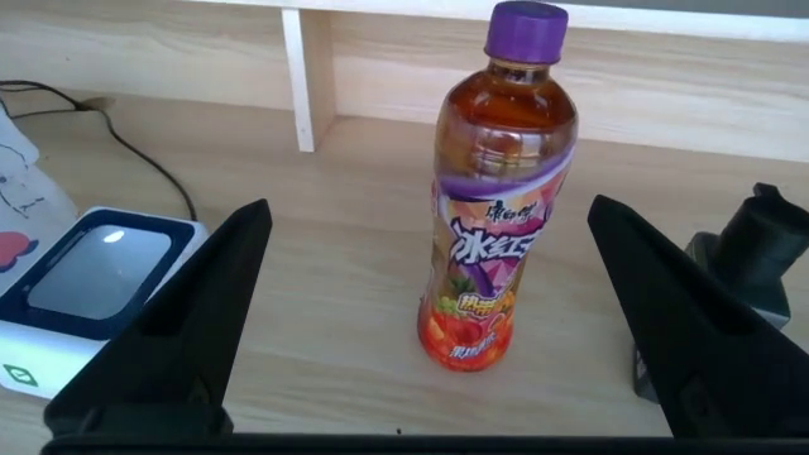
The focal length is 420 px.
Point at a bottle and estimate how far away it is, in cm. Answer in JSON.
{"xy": [507, 127], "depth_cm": 15.1}
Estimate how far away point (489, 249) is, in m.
0.19
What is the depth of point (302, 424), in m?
0.25
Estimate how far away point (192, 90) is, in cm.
57.7
